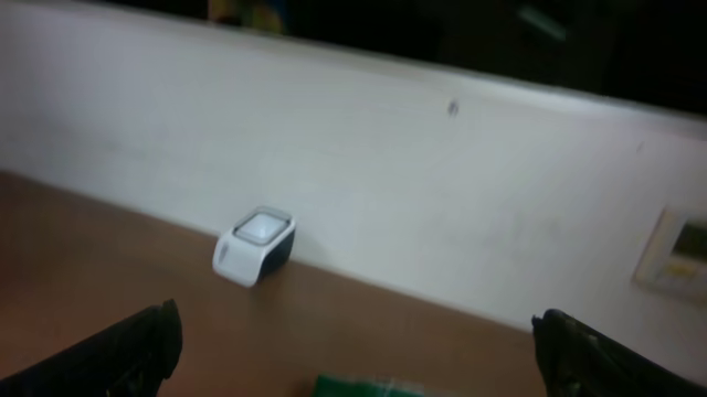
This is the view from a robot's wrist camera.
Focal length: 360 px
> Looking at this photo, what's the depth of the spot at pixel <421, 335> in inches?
21.1 inches
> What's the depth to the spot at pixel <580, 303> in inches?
23.4 inches
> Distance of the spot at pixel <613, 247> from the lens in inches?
22.3 inches
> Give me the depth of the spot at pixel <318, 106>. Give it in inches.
24.9 inches
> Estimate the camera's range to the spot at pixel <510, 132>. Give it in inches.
22.5 inches
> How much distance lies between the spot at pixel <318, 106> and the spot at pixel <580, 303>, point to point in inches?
21.9 inches
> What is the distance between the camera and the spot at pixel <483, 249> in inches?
24.2 inches
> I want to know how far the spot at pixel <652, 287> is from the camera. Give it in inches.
22.2 inches
